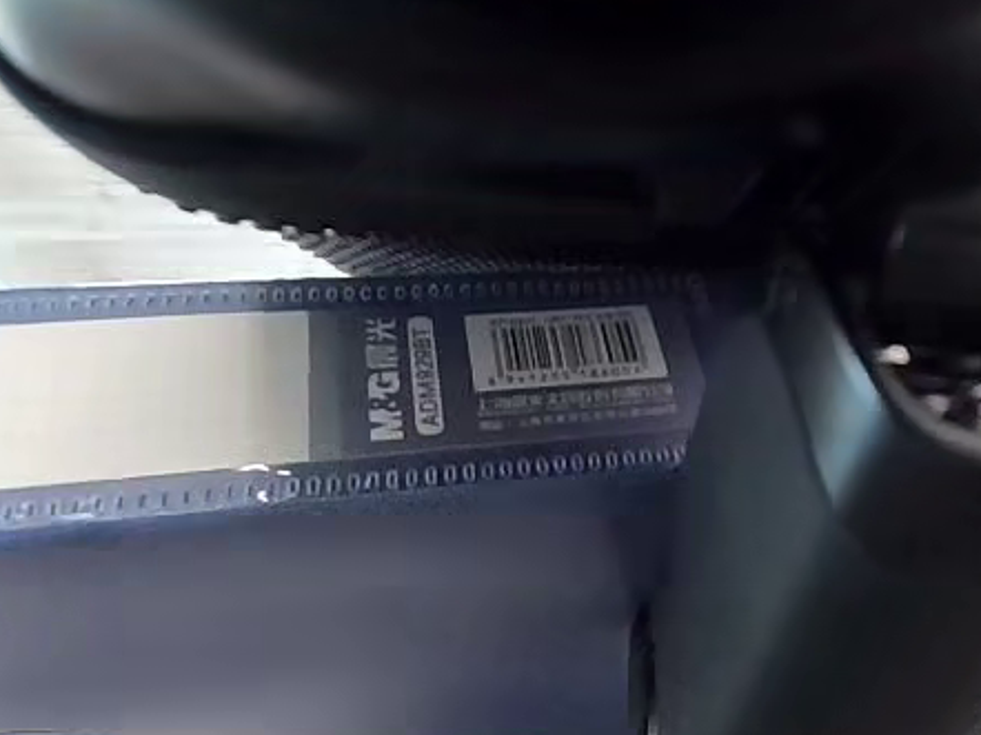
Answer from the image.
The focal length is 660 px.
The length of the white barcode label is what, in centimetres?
2.4 cm

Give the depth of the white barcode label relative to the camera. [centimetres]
8.5 cm

